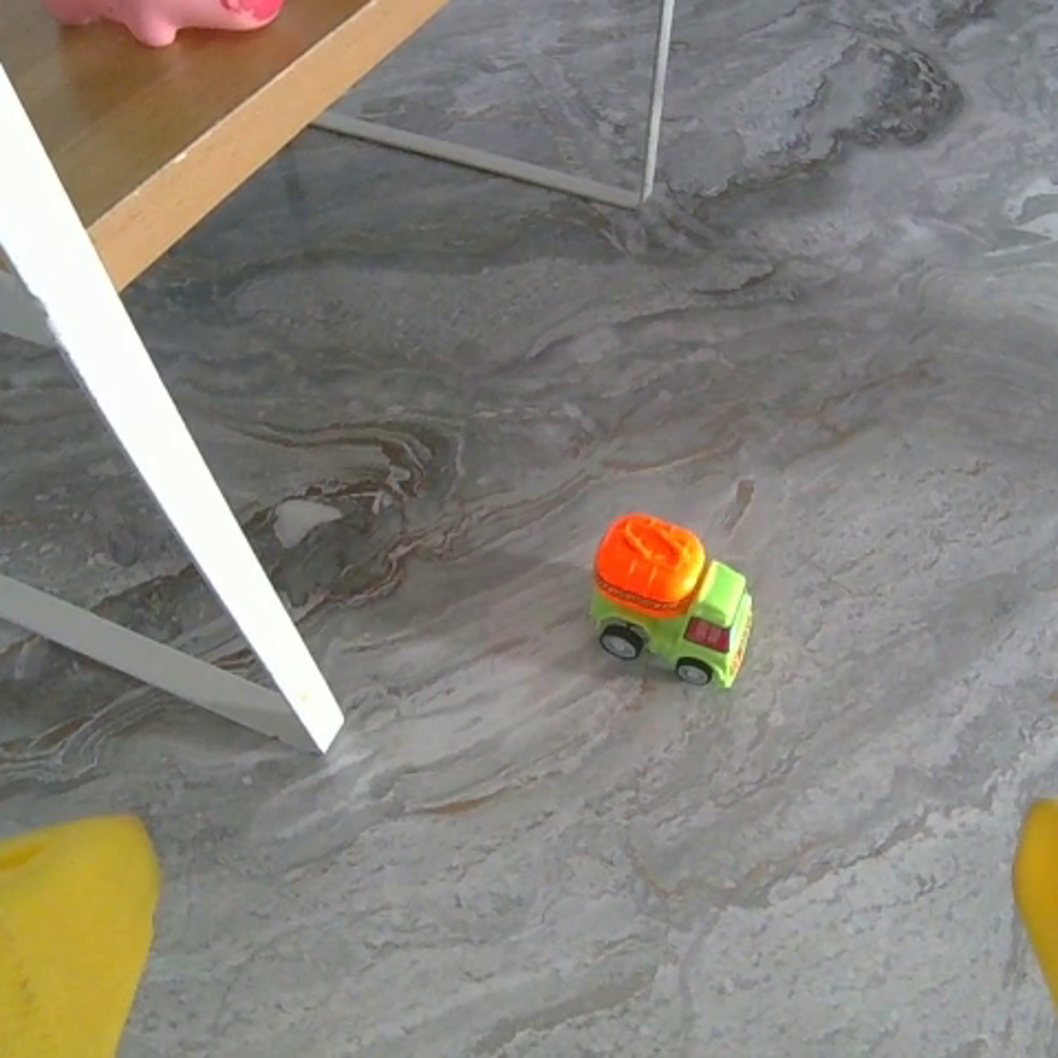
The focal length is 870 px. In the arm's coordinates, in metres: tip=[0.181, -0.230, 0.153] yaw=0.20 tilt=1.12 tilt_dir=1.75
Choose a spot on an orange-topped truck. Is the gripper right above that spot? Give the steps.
Orange-topped truck: at (675, 605)
Spot straight below the gripper: (554, 1047)
Error right in the image ≈ 0.032 m
Error up in the image ≈ 0.103 m
Image right, in the arm's axes = (cos(yaw), sin(yaw)) = (cos(0.20), sin(0.20)) = (0.980, 0.199)
Image up, in the arm's axes = (-sin(yaw), cos(yaw)) = (-0.199, 0.980)
Move = error right × image right + error up × image up = 0.032 × (0.980, 0.199) + 0.103 × (-0.199, 0.980) = (0.011, 0.107) m
New position = tip + move = (0.181, -0.230) + (0.011, 0.107) = (0.192, -0.123) m
Length of the move = √(0.011² + 0.107²) = 0.108 m
Lined up (within 0.02 m)? 0.108 ≥ 0.02, so no
